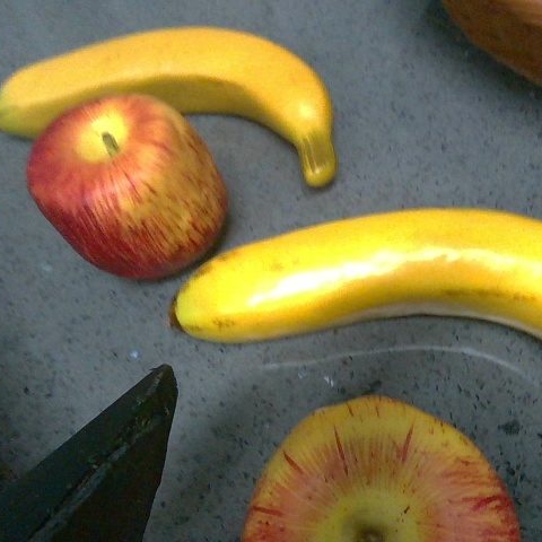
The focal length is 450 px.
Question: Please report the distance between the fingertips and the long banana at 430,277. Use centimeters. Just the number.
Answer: 6.7

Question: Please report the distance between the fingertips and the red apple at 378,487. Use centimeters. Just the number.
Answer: 2.6

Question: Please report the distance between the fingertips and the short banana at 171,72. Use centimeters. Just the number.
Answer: 19.3

